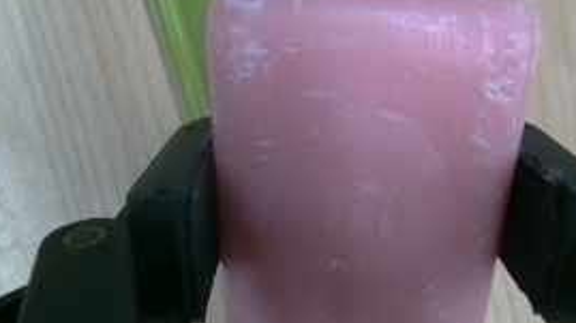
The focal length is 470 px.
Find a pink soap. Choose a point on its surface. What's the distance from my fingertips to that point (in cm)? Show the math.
Where the fingertips would meet: at (363, 170), depth ≈ 11.2 cm
Pink soap: at (373, 73), depth ≈ 6.8 cm
Ahead = object depth − fingertip depth = 6.8 − 11.2 = -4.4 cm
Right of the fingertips ≈ -0.2 cm
Down from the fingertips ≈ -1.7 cm
Distance = √(ahead² + right² + down²) = √((-4.4)² + (-0.2)² + (-1.7)²) = 4.7 cm
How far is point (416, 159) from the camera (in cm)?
7.3
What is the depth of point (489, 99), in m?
0.069
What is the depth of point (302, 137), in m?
0.072
